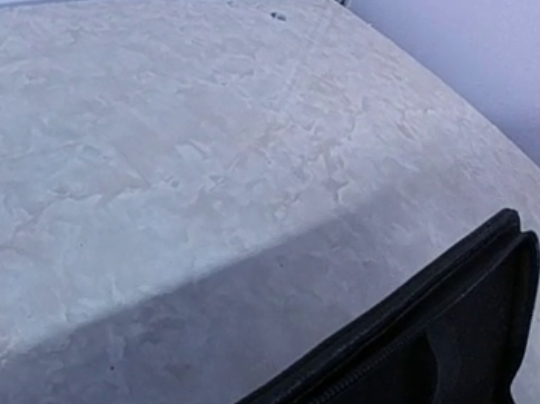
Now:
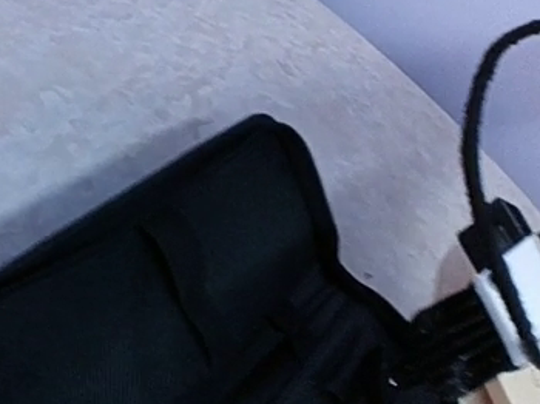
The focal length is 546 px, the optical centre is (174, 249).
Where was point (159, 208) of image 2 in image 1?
moved
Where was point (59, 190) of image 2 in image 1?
[211, 250]
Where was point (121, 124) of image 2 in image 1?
[262, 182]
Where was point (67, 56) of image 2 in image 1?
[198, 109]
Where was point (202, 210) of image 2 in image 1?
moved
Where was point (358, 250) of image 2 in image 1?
hidden
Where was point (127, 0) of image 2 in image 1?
[246, 56]
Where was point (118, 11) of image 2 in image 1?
[239, 66]
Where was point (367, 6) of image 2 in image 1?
[463, 68]
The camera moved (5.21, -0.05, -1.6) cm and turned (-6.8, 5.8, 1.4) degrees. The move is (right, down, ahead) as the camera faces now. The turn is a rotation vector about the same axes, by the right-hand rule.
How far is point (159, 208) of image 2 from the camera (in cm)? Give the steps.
Same point in image 1: it moved, so can't triangulate
Depth ≈ 22.2 cm
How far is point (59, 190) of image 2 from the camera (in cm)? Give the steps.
Same point in image 1: (211, 250)
Lens distortion: small
Without the rotation = (211, 250) rotated by (6.8, -5.8, -1.4) degrees = (155, 185)
Shift in x = 155 - 59 = 96 px
Pixels from centre = 155 - 174 = -19 px
Depth = (focal length · move right - pixels from centre · move ahead) / shift = (546 · 5.21 - (-19) · (-1.6)) / 96 = (2844.66 - 30.4) / 96 = 2814.26 / 96 = 29.3 cm
